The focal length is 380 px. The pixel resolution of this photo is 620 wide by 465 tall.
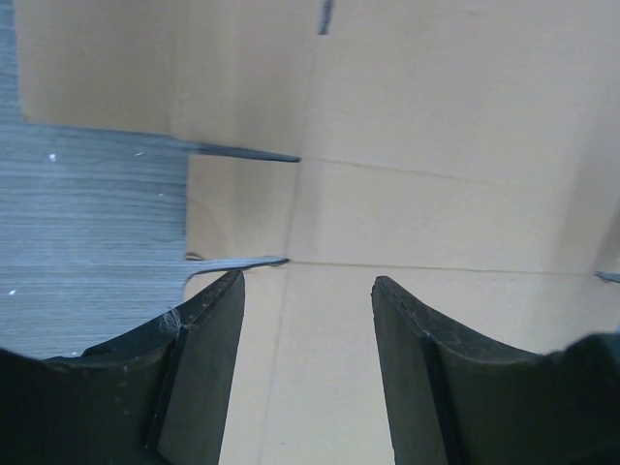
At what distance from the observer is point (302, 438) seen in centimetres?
27.7

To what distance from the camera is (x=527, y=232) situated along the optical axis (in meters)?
0.265

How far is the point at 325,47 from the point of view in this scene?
0.187 metres

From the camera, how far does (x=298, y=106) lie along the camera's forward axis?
19.3 cm

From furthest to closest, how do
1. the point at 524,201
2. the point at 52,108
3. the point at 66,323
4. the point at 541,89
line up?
the point at 524,201 > the point at 541,89 > the point at 66,323 > the point at 52,108

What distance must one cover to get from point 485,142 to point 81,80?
21.8 centimetres

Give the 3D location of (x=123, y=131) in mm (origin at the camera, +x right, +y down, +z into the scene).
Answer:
(-87, -48, 176)

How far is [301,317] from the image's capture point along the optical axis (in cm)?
23.9

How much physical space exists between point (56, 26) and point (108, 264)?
0.359ft

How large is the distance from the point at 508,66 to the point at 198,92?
0.571 ft

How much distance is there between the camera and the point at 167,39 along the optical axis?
0.168 m

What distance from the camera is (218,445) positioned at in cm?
11.3

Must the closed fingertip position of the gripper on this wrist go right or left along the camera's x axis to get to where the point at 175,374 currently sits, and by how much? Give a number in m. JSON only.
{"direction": "left", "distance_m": 0.025}

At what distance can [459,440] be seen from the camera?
0.067 metres

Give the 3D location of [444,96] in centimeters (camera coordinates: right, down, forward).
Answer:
(7.5, -7.8, 21.3)

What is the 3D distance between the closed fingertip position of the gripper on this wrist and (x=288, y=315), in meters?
0.093

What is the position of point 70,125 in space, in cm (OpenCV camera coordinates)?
(-10.8, -4.9, 16.9)

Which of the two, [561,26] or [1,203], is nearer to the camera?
[1,203]

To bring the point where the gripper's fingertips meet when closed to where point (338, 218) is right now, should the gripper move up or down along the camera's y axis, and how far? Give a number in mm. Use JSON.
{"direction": "up", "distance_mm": 26}

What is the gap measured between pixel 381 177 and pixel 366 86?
0.166ft

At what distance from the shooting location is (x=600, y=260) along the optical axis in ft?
0.972

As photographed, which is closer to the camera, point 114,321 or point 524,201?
point 114,321

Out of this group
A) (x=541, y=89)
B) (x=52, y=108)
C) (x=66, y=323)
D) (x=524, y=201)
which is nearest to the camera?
(x=52, y=108)

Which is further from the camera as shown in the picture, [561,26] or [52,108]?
[561,26]

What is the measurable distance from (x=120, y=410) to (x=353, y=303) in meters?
0.198

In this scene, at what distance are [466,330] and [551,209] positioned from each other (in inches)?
8.79

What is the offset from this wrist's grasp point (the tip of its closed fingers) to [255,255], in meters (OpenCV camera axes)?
(-0.029, -0.005, 0.066)
